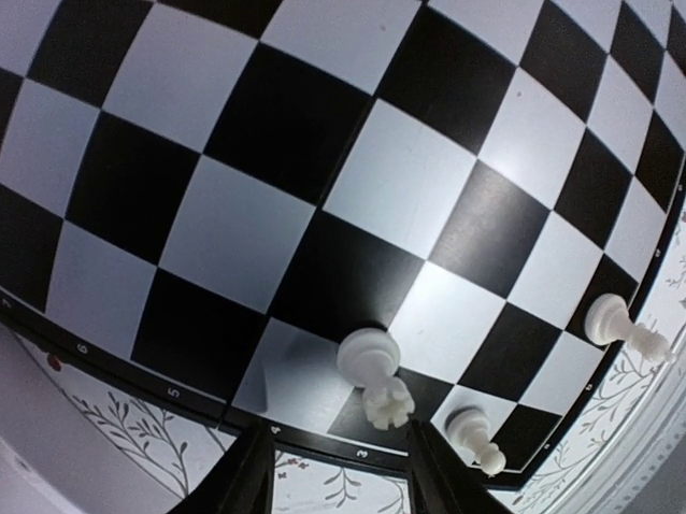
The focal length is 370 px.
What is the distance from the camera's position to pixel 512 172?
96 millimetres

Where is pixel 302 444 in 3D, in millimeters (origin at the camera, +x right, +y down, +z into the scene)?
(-13, 61, 108)

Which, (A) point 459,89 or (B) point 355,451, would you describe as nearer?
(A) point 459,89

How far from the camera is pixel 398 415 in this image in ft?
0.261

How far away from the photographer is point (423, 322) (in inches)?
4.05

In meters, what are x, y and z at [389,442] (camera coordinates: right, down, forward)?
(0.016, 0.063, 0.113)

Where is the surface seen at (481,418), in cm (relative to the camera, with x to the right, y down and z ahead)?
(4.7, 5.5, 11.1)

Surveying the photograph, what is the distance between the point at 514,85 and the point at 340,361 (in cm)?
9.2

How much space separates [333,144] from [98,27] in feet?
0.241

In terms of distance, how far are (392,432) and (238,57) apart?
12.0cm

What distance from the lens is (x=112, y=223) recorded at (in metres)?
0.083

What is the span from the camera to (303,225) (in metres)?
0.091

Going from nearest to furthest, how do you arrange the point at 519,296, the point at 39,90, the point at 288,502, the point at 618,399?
the point at 39,90, the point at 519,296, the point at 288,502, the point at 618,399

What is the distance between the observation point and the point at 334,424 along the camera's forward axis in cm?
10.8

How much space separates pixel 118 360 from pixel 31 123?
0.243ft

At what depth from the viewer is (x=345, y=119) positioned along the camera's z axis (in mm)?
86

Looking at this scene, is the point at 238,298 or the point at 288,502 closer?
the point at 238,298

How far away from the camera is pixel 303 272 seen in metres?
0.094

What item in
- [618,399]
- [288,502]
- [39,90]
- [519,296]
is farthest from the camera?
[618,399]

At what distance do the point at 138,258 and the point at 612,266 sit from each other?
0.509 feet

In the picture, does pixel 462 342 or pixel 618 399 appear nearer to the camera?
pixel 462 342

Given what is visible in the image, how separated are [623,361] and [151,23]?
0.240 m

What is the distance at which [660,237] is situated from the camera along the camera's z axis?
11.3 centimetres
